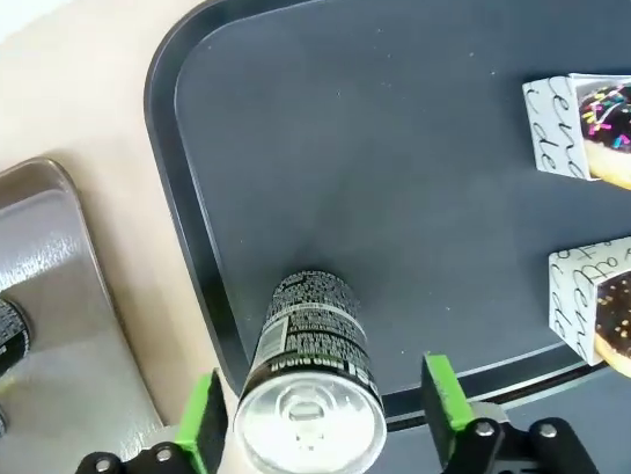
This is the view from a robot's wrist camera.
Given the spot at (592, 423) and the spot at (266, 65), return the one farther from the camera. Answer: the spot at (592, 423)
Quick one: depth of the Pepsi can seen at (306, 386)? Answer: about 123 mm
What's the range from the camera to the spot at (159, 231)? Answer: about 233 mm
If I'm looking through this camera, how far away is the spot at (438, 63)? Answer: about 206 mm
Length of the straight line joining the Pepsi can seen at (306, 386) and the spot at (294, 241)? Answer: about 117 mm
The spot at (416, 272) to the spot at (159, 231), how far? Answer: about 150 mm
